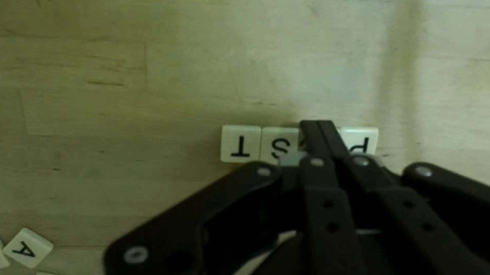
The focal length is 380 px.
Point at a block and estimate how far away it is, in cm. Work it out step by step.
Pixel: (28, 248)
Edges: (12, 238), (43, 258)
Size in pixels = sqrt((43 - 12)**2 + (258 - 238)**2) = 37 px
Real size ~ 1.9 cm
Depth = focal length * real size / size in pixels = 380 * 1.9 / 37 = 19.5 cm
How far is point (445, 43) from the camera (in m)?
0.169
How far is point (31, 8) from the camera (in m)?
0.155
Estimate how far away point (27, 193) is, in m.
0.191
